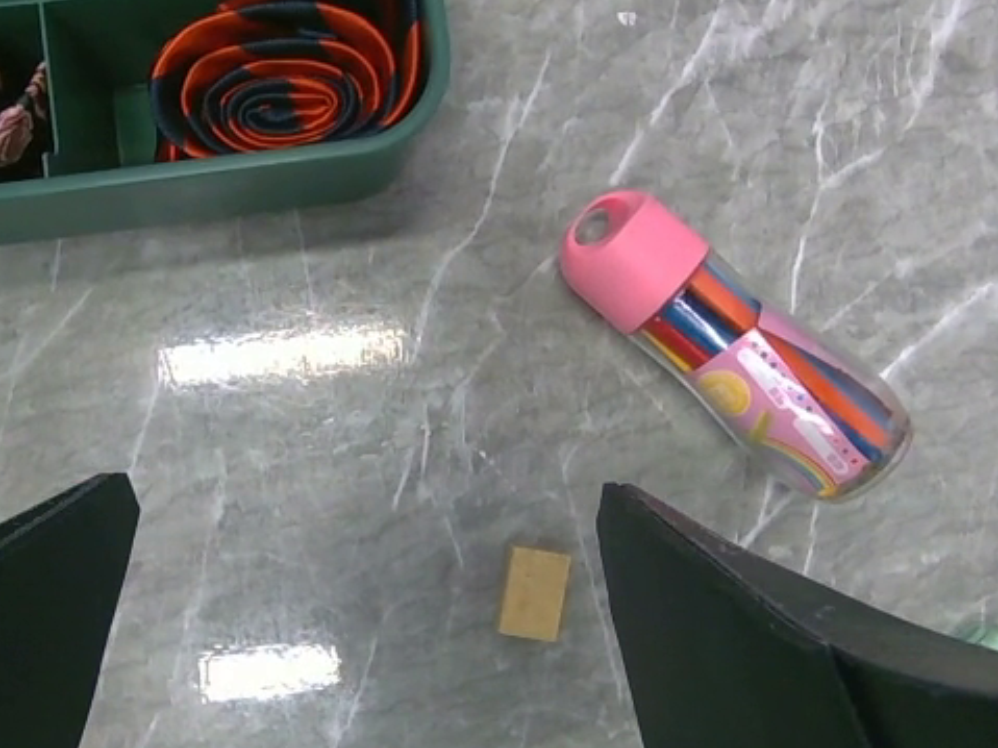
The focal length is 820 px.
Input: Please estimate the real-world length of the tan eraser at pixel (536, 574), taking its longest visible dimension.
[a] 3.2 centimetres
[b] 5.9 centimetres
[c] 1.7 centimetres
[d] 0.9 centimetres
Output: a
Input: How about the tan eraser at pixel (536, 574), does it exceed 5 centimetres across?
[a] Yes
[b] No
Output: b
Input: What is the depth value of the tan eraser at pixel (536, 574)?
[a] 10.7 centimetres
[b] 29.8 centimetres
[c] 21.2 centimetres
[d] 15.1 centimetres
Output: b
